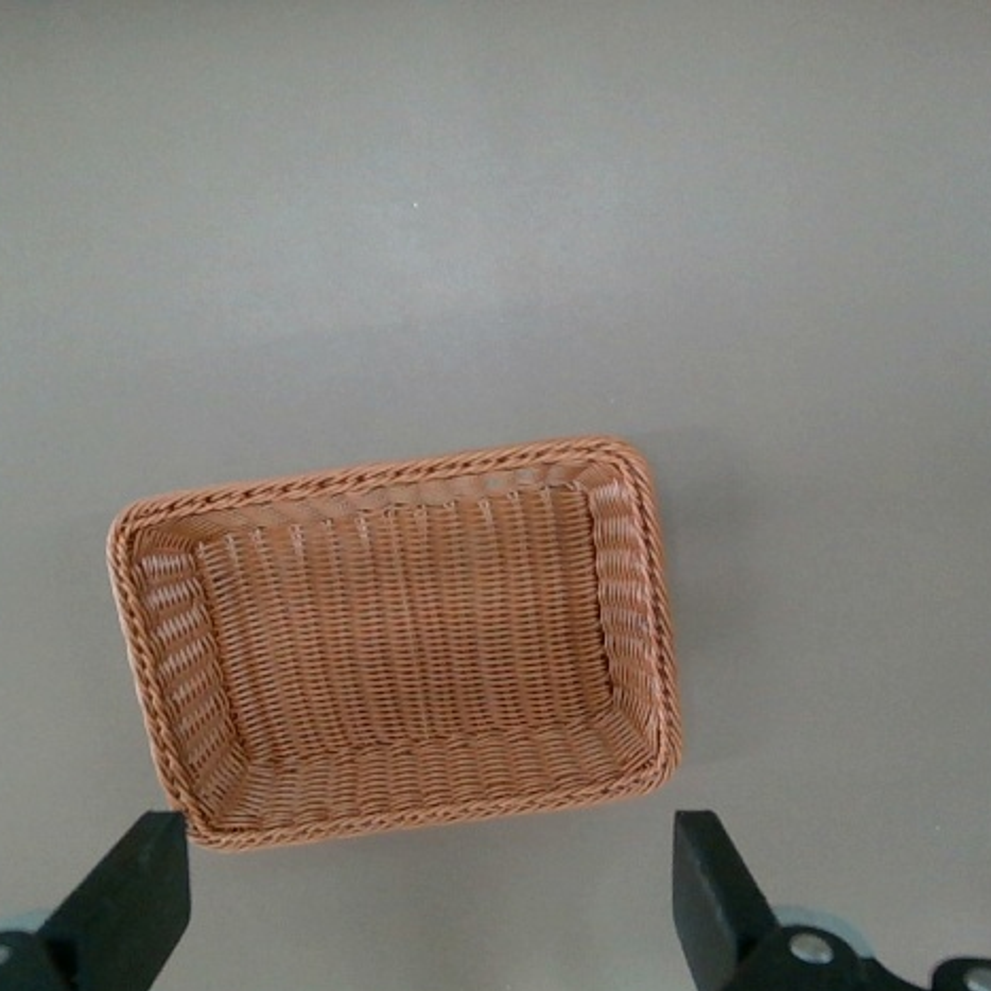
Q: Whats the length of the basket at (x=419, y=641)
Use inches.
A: 13.4 in
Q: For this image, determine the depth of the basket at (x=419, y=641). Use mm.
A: 579 mm
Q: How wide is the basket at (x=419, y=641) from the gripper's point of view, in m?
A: 0.239 m
